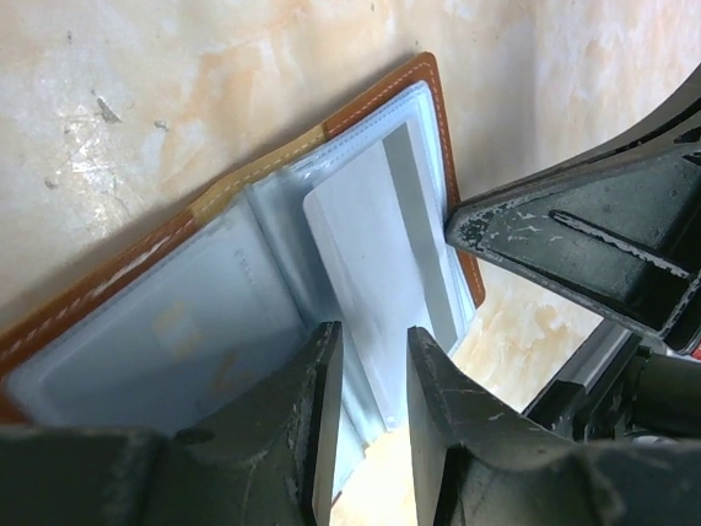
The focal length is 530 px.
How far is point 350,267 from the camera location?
0.507ft

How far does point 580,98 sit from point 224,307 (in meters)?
0.235

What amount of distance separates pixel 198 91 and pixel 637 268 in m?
0.149

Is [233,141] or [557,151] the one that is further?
[557,151]

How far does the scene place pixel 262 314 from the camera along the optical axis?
13.9 cm

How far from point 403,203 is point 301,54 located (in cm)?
5.5

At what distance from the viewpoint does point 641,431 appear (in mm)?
378

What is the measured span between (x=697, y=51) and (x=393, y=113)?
440mm

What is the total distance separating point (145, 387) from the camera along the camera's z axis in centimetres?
11.8

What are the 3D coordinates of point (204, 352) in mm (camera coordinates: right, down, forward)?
(-35, 21, 128)

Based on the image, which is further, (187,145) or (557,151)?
(557,151)

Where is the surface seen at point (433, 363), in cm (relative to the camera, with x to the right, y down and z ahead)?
(1.8, 2.1, 11.0)

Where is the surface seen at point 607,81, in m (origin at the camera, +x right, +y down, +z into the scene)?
(0.150, -0.106, 0.305)

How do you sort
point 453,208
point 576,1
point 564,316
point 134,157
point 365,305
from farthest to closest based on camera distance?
point 564,316
point 576,1
point 453,208
point 365,305
point 134,157

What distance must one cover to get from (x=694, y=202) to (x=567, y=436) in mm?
211

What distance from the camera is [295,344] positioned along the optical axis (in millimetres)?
150

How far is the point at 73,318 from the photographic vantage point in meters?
0.106

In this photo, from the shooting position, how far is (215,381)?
0.131 metres

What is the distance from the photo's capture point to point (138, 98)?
0.366 ft

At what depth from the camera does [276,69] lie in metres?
0.136

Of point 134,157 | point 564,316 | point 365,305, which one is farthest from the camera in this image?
point 564,316

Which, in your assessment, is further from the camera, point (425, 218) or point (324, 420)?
point (425, 218)

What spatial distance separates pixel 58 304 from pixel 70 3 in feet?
0.186
